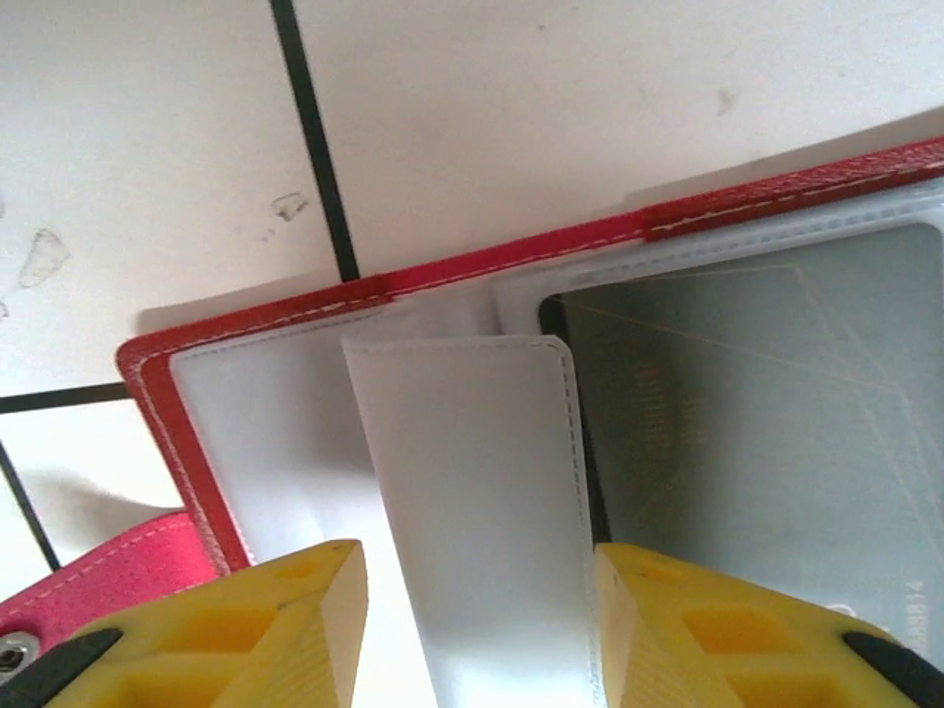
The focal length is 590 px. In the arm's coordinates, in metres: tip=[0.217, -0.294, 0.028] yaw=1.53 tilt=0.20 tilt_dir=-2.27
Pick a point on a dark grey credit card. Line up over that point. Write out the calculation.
Dark grey credit card: at (754, 428)
Where the gripper would land: (479, 561)
Error right in the image ≈ 0.041 m
Error up in the image ≈ 0.023 m
Image right, in the arm's axes = (cos(yaw), sin(yaw)) = (cos(1.53), sin(1.53)) = (0.041, 0.999)
Image up, in the arm's axes = (-sin(yaw), cos(yaw)) = (-0.999, 0.041)
Move = error right * image right + error up * image up = 0.041 * (0.041, 0.999) + 0.023 * (-0.999, 0.041) = (-0.021, 0.042) m
Goal = tip + move = (0.217, -0.294) + (-0.021, 0.042) = (0.196, -0.252) m
Distance to move = sqrt((-0.021)^2 + 0.042^2) = 0.047 m
Lined up to begin with (within 0.02 m)? 0.047 >= 0.02, so no
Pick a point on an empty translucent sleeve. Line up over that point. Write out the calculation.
Empty translucent sleeve: at (472, 486)
Where the gripper would land: (479, 561)
Error right in the image ≈ -0.002 m
Error up in the image ≈ 0.014 m
Image right, in the arm's axes = (cos(yaw), sin(yaw)) = (cos(1.53), sin(1.53)) = (0.041, 0.999)
Image up, in the arm's axes = (-sin(yaw), cos(yaw)) = (-0.999, 0.041)
Move = error right * image right + error up * image up = -0.002 * (0.041, 0.999) + 0.014 * (-0.999, 0.041) = (-0.014, -0.001) m
Goal = tip + move = (0.217, -0.294) + (-0.014, -0.001) = (0.203, -0.295) m
Distance to move = sqrt((-0.014)^2 + (-0.001)^2) = 0.014 m
Lined up to begin with (within 0.02 m)? 0.014 < 0.02, so yes
